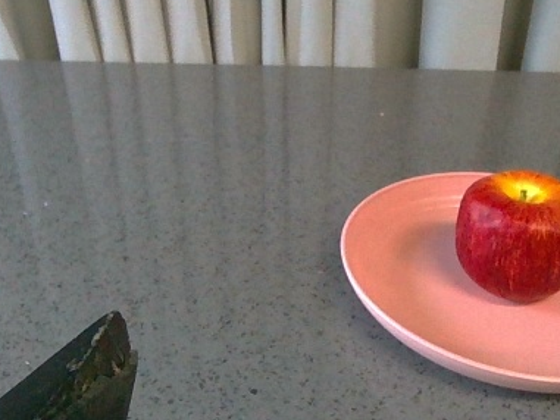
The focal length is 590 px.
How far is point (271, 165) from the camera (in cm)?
50.5
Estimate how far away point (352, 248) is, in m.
0.353
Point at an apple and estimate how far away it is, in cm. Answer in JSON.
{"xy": [521, 218], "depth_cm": 30.3}
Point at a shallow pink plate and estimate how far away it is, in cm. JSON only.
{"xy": [556, 345], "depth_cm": 30.9}
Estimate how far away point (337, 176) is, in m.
0.487
